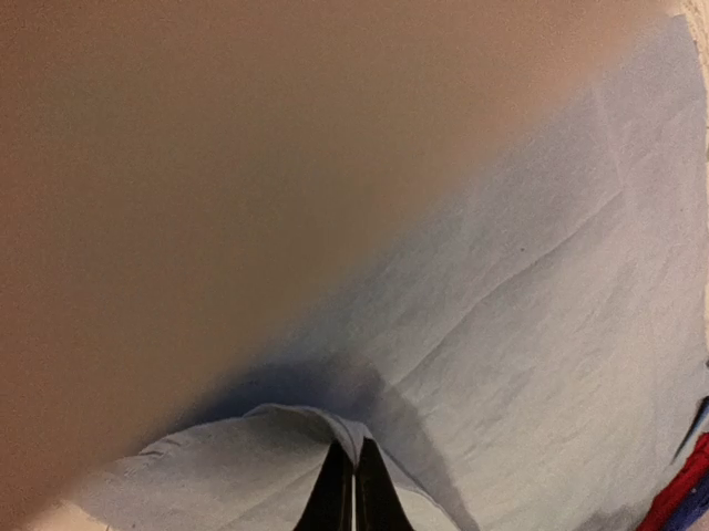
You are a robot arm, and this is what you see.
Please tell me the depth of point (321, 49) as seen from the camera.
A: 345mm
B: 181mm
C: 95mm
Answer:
C
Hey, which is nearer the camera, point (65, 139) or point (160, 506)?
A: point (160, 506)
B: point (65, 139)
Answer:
B
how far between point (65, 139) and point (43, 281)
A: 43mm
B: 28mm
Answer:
A
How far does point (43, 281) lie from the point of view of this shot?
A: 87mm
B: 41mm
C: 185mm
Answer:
A
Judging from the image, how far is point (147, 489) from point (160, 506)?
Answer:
11mm
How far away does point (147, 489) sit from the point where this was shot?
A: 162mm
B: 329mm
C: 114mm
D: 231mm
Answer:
C
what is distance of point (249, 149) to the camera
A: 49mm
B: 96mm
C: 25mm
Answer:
B
